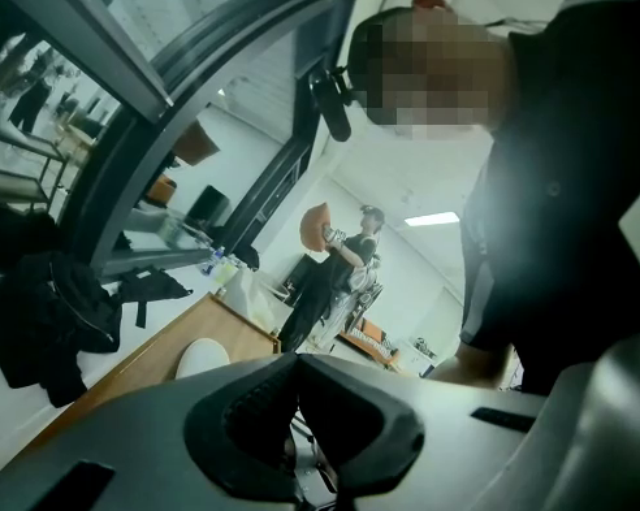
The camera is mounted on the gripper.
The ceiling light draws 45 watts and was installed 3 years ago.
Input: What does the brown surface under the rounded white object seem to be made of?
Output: It seems to be made of wood.
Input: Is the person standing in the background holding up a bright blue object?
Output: No, the object that person is holding up is orange-brown, not blue.
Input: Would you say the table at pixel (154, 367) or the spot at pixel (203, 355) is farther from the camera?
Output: the spot at pixel (203, 355)
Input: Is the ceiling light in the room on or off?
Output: The ceiling light is on.
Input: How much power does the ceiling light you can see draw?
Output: The ceiling light draws 45 watts.
